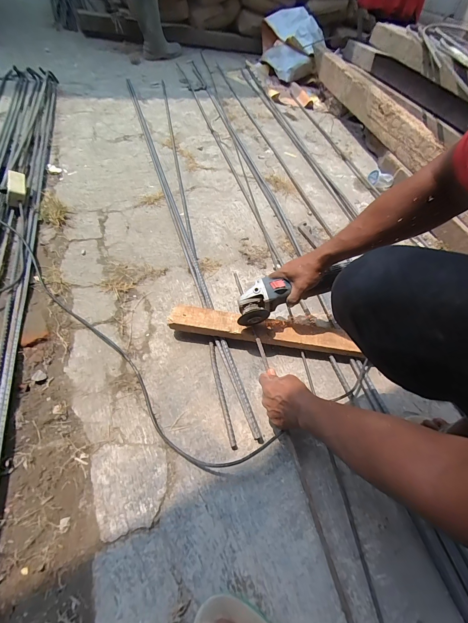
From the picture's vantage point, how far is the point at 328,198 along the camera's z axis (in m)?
1.095

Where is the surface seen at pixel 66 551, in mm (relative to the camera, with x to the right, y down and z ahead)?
(-260, 374, 439)

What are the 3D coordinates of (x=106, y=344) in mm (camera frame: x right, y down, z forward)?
(-290, 76, 643)

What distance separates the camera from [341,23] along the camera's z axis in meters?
1.941

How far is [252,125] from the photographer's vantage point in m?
1.389

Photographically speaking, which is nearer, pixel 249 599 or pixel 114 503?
pixel 249 599

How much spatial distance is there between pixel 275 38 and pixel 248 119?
0.641 meters

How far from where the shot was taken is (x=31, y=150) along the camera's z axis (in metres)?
1.150

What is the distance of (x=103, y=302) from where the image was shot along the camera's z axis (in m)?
0.717

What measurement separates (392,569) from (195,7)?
2919mm

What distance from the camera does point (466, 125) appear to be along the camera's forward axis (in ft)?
3.657

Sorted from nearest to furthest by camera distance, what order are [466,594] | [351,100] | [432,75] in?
[466,594] < [432,75] < [351,100]

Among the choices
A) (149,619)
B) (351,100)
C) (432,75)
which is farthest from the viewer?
(351,100)

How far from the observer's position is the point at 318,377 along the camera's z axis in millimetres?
654

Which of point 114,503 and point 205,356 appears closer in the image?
point 114,503

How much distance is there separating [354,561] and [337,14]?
2.866m

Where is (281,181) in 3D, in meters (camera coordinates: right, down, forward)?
(0.187, -0.516, 1.118)

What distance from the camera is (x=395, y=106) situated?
1.152 m

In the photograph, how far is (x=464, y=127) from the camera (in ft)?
3.672

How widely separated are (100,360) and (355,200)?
1064 millimetres

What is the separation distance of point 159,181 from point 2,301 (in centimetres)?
66.3

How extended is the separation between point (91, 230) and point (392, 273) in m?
0.867
